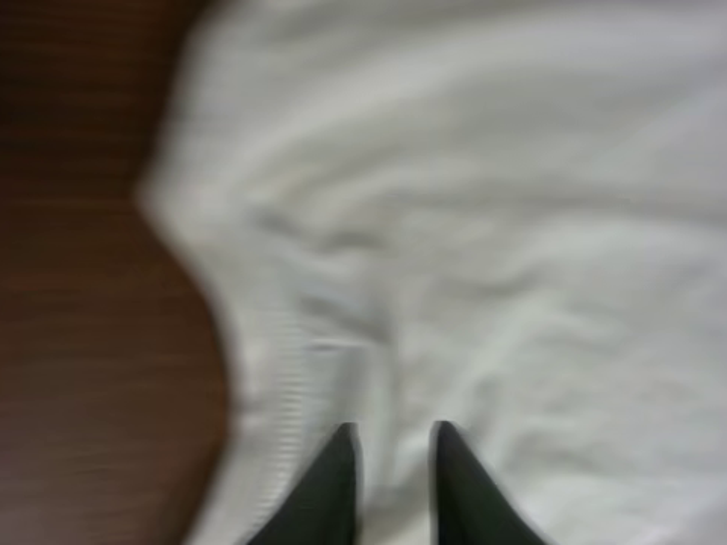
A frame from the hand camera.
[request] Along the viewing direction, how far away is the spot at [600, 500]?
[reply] It's roughly 20.2cm from the lens.
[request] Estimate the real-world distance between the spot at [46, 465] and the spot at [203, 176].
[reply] About 10.5cm.
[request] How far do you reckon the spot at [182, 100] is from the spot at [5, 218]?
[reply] Straight line: 6.1cm.
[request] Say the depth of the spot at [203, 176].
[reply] It's roughly 15.6cm from the lens.
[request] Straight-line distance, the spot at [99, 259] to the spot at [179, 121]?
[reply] About 4.8cm.
